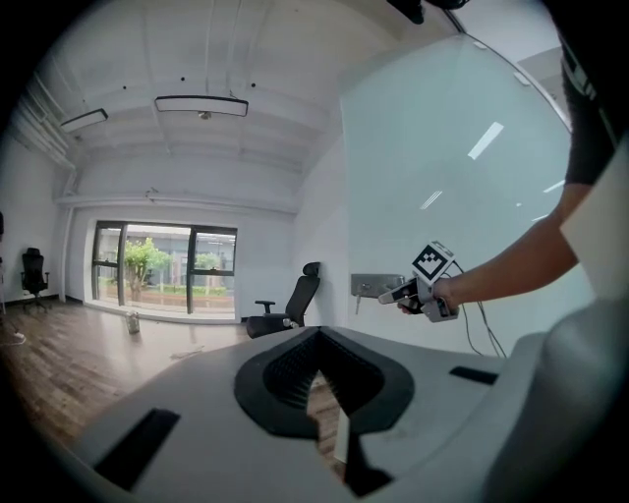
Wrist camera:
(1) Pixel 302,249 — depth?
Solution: Around 2.35m.
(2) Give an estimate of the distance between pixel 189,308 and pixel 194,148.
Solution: Around 3.18m.
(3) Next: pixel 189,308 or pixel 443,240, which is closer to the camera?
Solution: Pixel 443,240.
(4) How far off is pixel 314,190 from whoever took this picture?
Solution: Around 2.05m.
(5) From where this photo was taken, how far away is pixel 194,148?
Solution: Around 2.09m.
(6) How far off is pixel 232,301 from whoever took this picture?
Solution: Around 2.68m.
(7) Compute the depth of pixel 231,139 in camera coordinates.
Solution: Around 2.19m.
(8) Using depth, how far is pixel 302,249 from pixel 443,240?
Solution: Around 2.01m.
